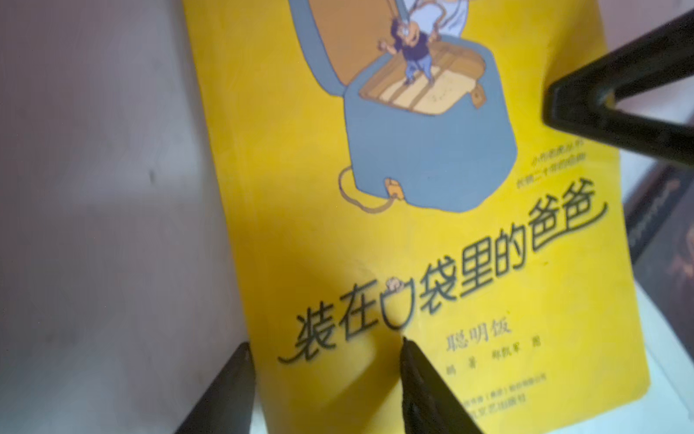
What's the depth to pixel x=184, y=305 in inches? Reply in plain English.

About 3.7in.

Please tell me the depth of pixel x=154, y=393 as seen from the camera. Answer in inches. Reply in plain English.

The camera is 3.7in from pixel x=154, y=393.

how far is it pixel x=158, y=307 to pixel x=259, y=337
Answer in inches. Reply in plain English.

Roughly 1.3in in a straight line.

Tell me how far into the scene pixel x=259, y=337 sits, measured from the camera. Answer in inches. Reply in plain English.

3.6in.

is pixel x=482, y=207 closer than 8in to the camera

Yes.

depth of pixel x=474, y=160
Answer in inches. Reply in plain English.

Pixel x=474, y=160 sits about 4.0in away.

